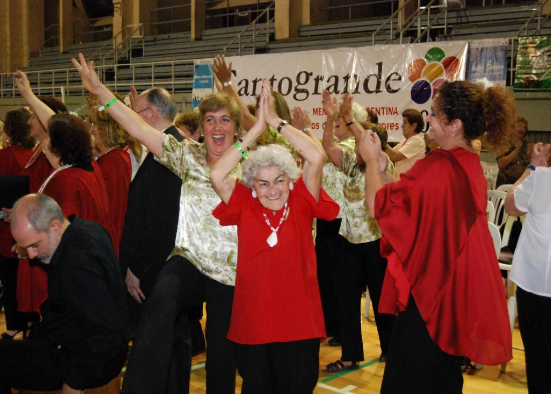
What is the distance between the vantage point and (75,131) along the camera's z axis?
357cm

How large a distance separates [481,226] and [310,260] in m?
0.75

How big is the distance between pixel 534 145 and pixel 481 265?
1048 millimetres

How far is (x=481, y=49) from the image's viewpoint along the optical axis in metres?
8.27

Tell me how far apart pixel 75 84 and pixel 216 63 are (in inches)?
605

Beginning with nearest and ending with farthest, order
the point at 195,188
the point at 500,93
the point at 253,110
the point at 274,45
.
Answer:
the point at 500,93
the point at 195,188
the point at 253,110
the point at 274,45

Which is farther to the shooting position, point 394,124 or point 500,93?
point 394,124

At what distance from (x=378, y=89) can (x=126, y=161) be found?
18.3 feet

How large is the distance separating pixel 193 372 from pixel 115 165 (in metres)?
1.51

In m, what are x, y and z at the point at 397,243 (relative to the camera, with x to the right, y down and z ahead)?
(0.49, 0.19, 2.44)

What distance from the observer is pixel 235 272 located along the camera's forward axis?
9.56ft

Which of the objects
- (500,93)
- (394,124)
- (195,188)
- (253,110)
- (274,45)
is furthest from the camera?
(274,45)

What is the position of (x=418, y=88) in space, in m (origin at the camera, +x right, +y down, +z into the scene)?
(2.03, -1.53, 8.52)

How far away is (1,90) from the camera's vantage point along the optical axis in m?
18.2

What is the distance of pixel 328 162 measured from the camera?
4391mm

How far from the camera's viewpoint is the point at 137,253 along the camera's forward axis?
330cm

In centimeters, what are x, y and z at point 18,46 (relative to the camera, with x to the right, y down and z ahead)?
(-881, -517, 2064)

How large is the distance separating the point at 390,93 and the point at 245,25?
9.09 m

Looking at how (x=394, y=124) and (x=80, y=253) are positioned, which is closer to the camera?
(x=80, y=253)

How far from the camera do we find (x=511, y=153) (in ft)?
21.5

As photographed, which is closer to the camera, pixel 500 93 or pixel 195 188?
pixel 500 93

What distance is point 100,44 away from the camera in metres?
19.1

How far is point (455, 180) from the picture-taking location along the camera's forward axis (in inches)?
93.7
